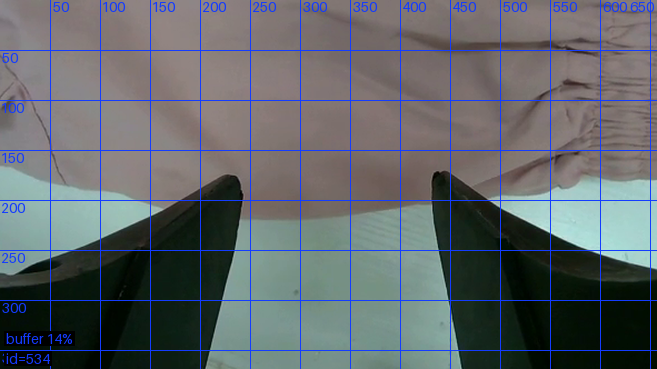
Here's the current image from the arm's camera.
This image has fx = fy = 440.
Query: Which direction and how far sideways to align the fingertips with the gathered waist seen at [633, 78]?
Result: It comes to 5.2 inches to the right.
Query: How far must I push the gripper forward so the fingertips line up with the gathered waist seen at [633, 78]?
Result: The gathered waist seen at [633, 78]: 2.4 inches.
